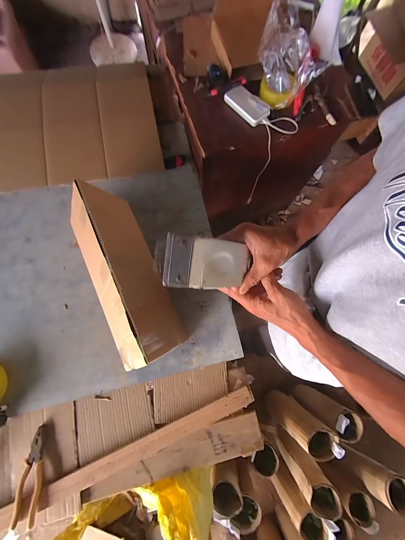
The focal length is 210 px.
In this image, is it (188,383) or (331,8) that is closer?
(188,383)

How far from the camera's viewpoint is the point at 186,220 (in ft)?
2.455

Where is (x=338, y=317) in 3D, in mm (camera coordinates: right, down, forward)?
(182, 63, 280)

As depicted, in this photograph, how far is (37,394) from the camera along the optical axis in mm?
561

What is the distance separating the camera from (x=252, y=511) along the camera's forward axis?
2.836 ft

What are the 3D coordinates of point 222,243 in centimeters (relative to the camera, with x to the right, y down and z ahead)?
(2.7, -3.5, 28.1)

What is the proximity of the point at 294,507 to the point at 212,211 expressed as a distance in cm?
137.2

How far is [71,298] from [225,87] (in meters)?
0.893

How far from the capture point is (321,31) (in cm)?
76.3

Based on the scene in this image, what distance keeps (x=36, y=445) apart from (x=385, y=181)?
2.812ft

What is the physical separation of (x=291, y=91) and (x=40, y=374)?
119.1 centimetres

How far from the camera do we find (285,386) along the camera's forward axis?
4.008ft

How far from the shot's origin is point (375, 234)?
0.706 feet

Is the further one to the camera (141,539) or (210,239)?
(141,539)

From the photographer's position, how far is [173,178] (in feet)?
2.473

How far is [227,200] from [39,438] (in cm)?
106.7

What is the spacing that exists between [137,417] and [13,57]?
8.354ft

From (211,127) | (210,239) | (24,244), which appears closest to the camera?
(210,239)

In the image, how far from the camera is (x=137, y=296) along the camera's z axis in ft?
1.691

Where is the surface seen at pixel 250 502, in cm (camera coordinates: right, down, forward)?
(20.0, 97.7, 88.2)

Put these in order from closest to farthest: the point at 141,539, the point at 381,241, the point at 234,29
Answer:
the point at 381,241 < the point at 141,539 < the point at 234,29

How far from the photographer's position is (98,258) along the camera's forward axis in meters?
0.531

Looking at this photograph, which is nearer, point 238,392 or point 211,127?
point 238,392
